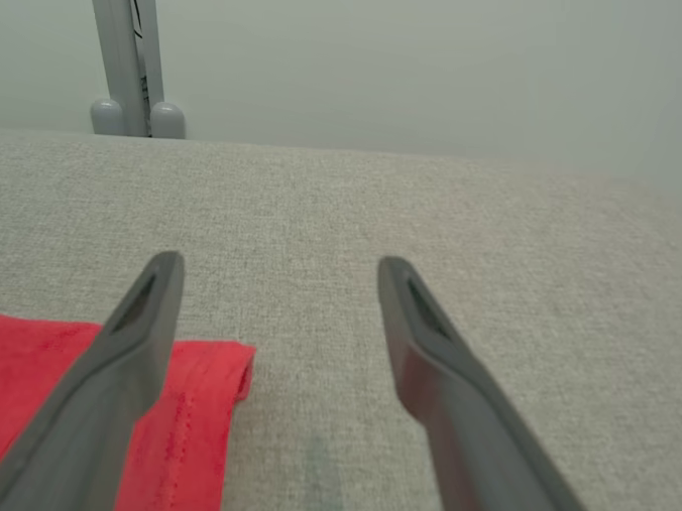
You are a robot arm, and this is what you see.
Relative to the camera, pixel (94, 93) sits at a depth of 52 cm.
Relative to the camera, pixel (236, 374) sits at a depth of 15 cm.
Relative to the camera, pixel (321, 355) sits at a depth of 18 cm.
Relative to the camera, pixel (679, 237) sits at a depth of 29 cm.
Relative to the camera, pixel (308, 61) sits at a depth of 52 cm.
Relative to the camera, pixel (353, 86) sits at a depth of 54 cm.
